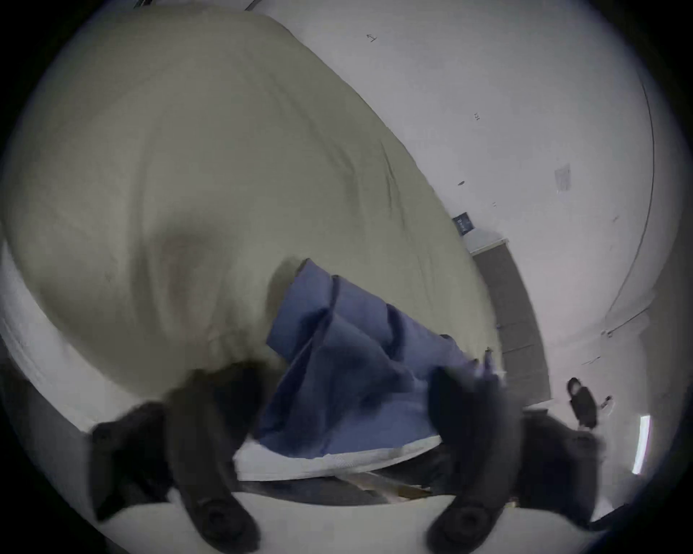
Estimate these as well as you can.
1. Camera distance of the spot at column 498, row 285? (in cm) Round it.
Around 111 centimeters
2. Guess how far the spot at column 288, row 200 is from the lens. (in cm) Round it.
Around 14 centimeters
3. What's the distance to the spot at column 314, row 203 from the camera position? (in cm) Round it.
Around 17 centimeters
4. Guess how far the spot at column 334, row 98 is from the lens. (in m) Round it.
Around 0.33 meters
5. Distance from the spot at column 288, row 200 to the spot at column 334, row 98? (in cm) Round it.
Around 38 centimeters
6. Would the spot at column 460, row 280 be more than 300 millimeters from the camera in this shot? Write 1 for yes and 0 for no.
1
